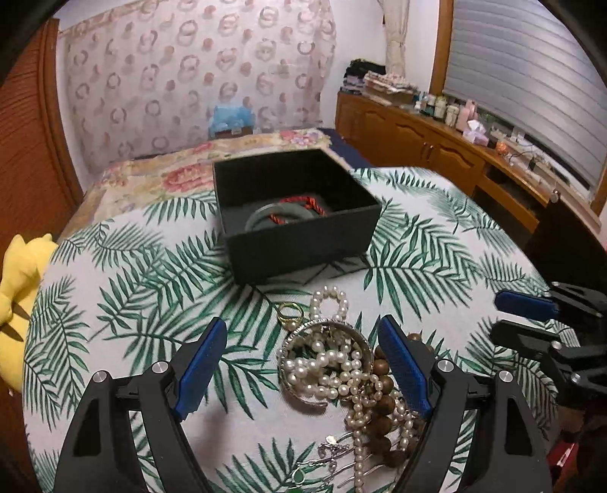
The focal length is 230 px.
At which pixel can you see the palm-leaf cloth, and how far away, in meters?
(436,243), 0.244 meters

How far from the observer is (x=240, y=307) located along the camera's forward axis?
17.6 centimetres

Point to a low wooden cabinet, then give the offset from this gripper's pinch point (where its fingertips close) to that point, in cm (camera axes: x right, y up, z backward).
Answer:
[429,146], offset (76.7, 71.6, -102.4)

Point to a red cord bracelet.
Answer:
[307, 203]

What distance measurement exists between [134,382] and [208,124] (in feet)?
6.769

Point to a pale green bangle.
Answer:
(266, 214)

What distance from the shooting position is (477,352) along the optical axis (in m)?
0.151

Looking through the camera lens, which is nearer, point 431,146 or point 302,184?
point 302,184

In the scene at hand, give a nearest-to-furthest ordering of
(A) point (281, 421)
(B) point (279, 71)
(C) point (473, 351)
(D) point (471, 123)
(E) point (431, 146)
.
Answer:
(A) point (281, 421)
(C) point (473, 351)
(D) point (471, 123)
(E) point (431, 146)
(B) point (279, 71)

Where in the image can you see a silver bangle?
(289,342)

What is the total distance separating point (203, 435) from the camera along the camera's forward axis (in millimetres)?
107

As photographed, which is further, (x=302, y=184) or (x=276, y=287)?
(x=302, y=184)

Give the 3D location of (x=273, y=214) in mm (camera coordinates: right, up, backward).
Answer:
(-33, 48, -250)

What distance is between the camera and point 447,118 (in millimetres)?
1182

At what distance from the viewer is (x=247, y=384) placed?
13.6cm

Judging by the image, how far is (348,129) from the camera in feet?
6.066

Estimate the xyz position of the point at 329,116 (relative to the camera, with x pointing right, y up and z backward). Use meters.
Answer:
(0.247, 1.361, -1.932)

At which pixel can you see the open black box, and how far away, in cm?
(300, 243), 17.6 cm

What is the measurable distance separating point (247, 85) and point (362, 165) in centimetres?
129.6

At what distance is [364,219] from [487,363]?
0.571 feet

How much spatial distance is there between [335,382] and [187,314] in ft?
0.404

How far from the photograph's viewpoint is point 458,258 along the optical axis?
0.230m

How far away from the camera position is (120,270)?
0.188 meters
